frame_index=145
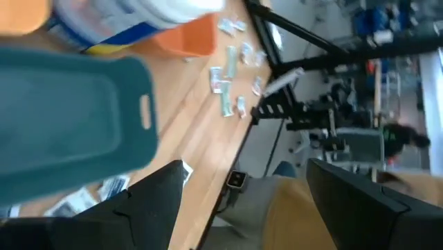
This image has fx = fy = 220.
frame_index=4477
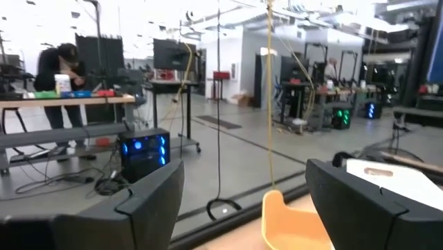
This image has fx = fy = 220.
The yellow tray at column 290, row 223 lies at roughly 0.36 meters from the camera.
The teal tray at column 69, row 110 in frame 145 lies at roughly 0.28 meters from the camera.
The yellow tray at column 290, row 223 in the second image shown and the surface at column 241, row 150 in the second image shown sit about 2.48 meters from each other.
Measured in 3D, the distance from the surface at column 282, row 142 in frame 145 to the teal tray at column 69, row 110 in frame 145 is 2.11 meters.
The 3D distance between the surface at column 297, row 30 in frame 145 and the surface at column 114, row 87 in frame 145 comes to 0.59 meters.
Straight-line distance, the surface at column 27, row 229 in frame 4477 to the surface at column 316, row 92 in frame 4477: 3.78 meters.
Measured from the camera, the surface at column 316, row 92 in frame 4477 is 3.47 meters away.
